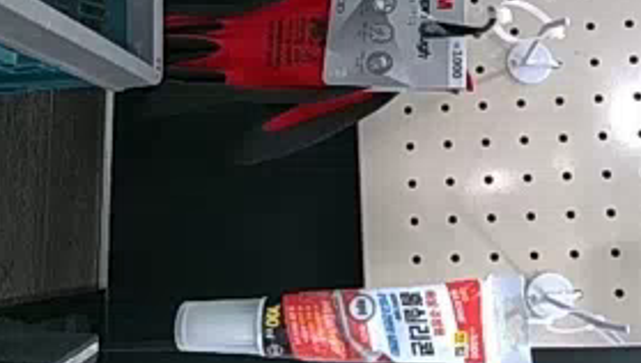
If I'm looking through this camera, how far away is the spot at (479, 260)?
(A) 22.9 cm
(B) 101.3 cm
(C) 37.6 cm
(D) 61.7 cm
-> C
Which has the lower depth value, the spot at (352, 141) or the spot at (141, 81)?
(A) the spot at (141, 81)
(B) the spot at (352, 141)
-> A
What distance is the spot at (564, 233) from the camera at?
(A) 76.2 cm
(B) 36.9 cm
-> B
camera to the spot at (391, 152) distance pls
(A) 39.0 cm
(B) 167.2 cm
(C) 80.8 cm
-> A
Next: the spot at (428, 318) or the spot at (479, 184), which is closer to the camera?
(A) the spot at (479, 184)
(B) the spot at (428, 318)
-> B
